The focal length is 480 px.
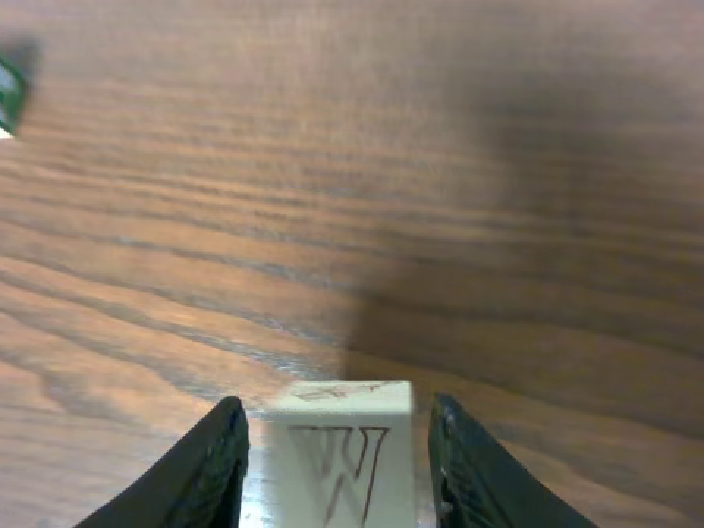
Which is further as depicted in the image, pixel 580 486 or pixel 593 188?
pixel 593 188

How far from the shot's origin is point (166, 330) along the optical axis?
165mm

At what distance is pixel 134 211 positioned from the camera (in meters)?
0.178

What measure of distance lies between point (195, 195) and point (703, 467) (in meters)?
0.186

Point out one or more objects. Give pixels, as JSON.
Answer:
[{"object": "cream block", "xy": [341, 468]}]

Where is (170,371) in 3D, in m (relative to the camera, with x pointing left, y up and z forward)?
(0.063, -0.037, 0.161)

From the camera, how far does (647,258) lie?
0.524 feet

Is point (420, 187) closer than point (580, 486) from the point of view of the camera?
No

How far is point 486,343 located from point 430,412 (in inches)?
1.12

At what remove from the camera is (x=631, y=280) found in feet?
0.519

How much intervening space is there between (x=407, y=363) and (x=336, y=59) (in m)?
0.120

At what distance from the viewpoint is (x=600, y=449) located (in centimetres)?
14.6

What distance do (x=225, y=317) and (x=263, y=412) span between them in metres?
0.035

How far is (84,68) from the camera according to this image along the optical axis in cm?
19.7

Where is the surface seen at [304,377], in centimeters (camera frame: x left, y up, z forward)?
(1.6, -3.8, 15.8)

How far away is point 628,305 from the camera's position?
0.156 metres

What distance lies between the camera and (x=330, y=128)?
0.181 metres
